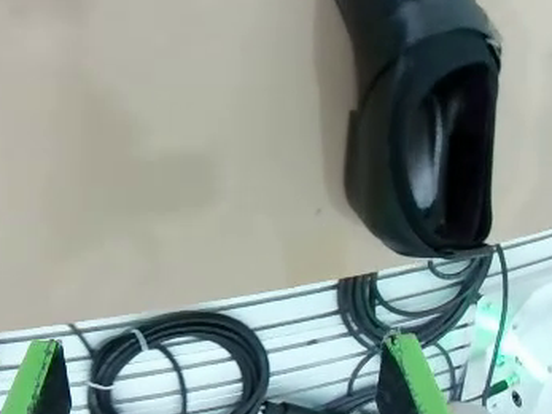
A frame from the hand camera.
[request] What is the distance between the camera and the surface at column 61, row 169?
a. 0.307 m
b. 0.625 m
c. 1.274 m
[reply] a
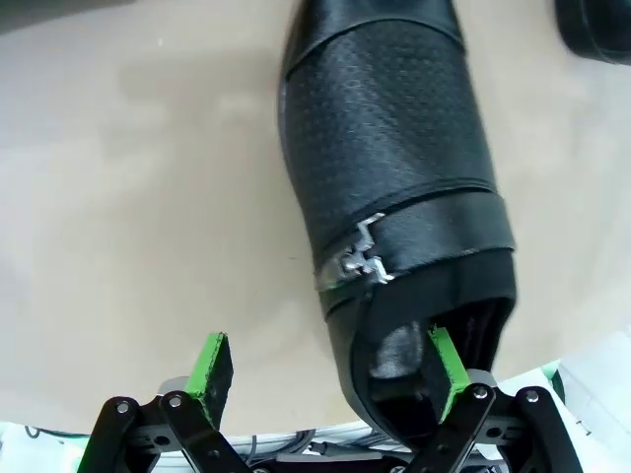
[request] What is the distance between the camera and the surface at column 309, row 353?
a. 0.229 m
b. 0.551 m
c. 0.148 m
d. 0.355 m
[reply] a
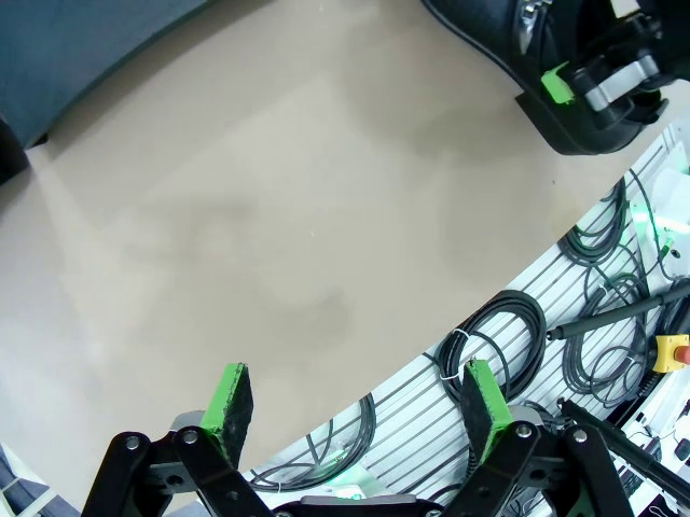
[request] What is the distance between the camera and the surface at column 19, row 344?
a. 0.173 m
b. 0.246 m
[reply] b
